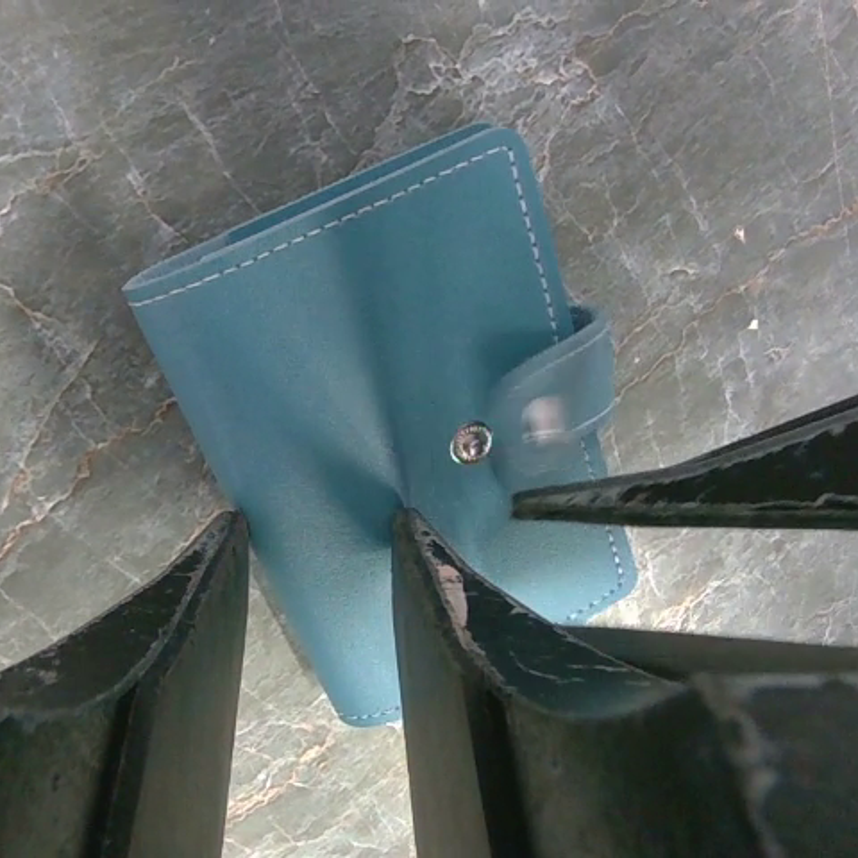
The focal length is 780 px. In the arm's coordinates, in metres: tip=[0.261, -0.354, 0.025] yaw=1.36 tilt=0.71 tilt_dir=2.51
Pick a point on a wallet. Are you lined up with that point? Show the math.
Wallet: pixel (385, 358)
Going straight down, the gripper lands at: (316, 527)
Offset right in the image ≈ 0.010 m
Offset up in the image ≈ 0.033 m
Image right, in the arm's axes = (cos(yaw), sin(yaw)) = (cos(1.36), sin(1.36)) = (0.209, 0.978)
Image up, in the arm's axes = (-sin(yaw), cos(yaw)) = (-0.978, 0.209)
Move = offset right * image right + offset up * image up = 0.010 * (0.209, 0.978) + 0.033 * (-0.978, 0.209) = (-0.030, 0.017) m
Goal = tip + move = (0.261, -0.354) + (-0.030, 0.017) = (0.231, -0.337) m
Distance to move = sqrt((-0.030)^2 + 0.017^2) = 0.034 m
Lined up (within 0.02 m)? 0.034 >= 0.02, so no
